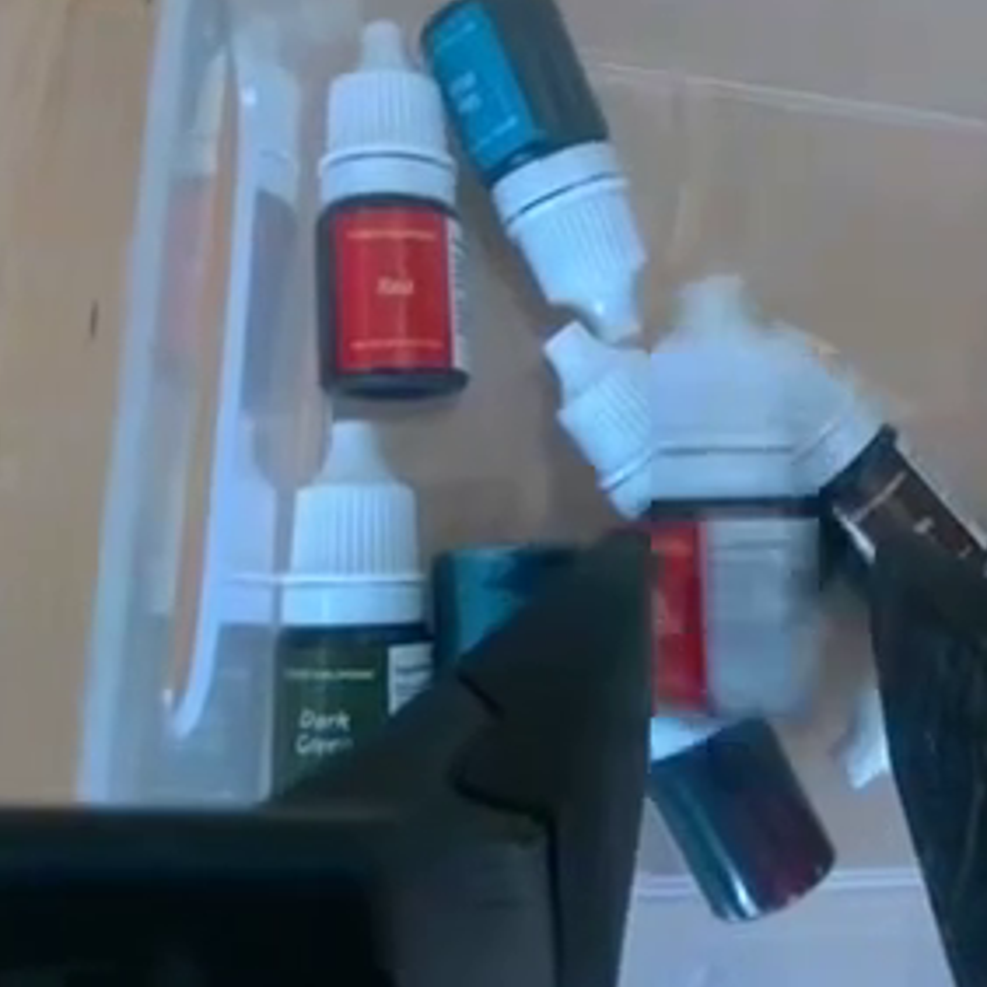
Question: What's the small red-labelled bottle located at (390,229)'s width in cm?
Answer: ~1.6 cm.

Question: How wide is the white pointed cap located at (351,568), for grasping purposes in cm?
Answer: ~1.4 cm.

Question: Along its longest axis, how long is the white pointed cap located at (351,568) in cm?
Answer: ~2.4 cm.

